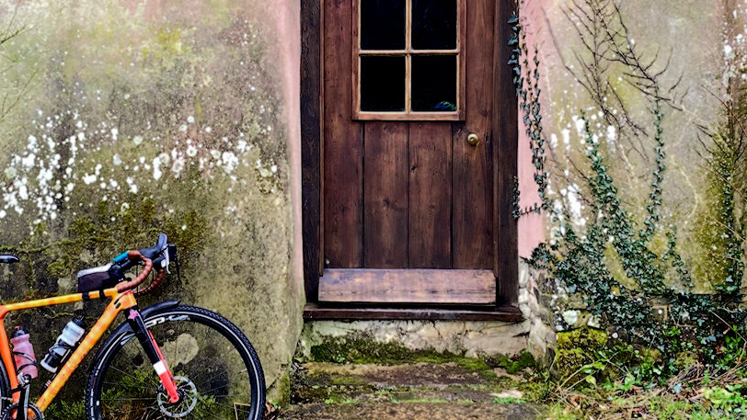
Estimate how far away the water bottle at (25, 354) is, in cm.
349.4
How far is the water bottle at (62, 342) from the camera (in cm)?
348.6
